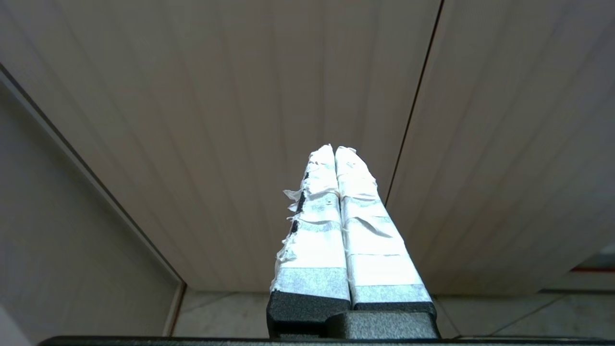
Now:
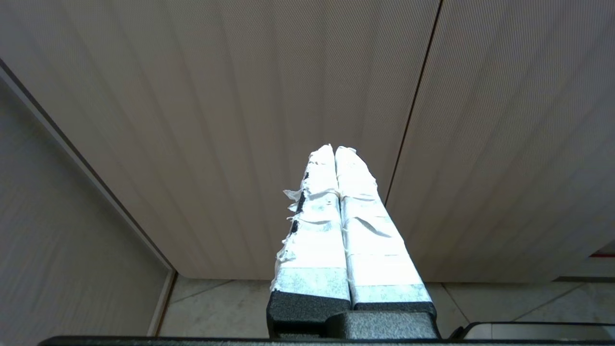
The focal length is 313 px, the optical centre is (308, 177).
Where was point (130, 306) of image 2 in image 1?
[145, 318]
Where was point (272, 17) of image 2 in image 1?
[283, 89]
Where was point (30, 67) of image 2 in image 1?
[74, 122]
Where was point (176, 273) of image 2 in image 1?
[184, 284]
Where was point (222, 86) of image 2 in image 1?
[238, 138]
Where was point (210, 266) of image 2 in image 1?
[218, 279]
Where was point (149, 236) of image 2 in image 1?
[163, 253]
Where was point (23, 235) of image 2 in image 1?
[59, 261]
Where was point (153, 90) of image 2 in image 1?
[178, 140]
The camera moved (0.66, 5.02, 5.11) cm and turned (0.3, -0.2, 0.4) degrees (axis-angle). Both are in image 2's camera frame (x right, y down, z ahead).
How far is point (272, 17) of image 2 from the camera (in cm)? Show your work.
In image 1: (283, 89)
Lens distortion: small
Corrected for the turn = (283, 89) rotated by (-0.3, 0.2, -0.4) degrees = (284, 91)
Shift in y = 91 − 17 = 74 px
Pixels from centre = 91 − 177 = -86 px
Depth = (focal length × move down − pixels from centre × move ahead) ÷ shift = (313 × 5.02 − (-86) × 5.11) ÷ 74 = (1571.26 − (-439.46)) ÷ 74 = 2010.72 ÷ 74 = 27.2 cm
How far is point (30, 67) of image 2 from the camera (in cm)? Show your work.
In image 1: (74, 122)
Lens distortion: small
Corrected for the turn = (74, 122) rotated by (-0.3, 0.2, -0.4) degrees = (76, 125)
Shift in y = 125 − 67 = 58 px
Pixels from centre = 125 − 177 = -52 px
Depth = (focal length × move down − pixels from centre × move ahead) ÷ shift = (313 × 5.02 − (-52) × 5.11) ÷ 58 = (1571.26 − (-265.72)) ÷ 58 = 1836.98 ÷ 58 = 31.7 cm
